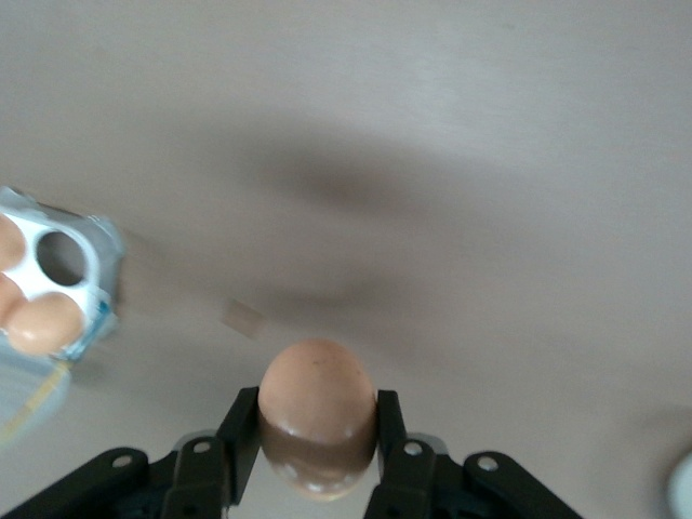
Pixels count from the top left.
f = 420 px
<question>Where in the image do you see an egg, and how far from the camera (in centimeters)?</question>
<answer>(318, 406), 13.7 cm</answer>
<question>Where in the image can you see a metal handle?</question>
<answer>Metal handle not found.</answer>
